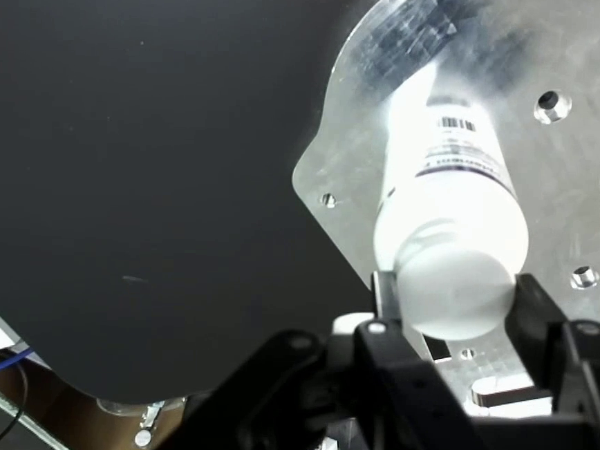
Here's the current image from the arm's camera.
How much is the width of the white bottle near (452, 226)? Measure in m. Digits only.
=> 0.050
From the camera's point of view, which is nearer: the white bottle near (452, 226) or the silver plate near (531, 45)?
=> white bottle
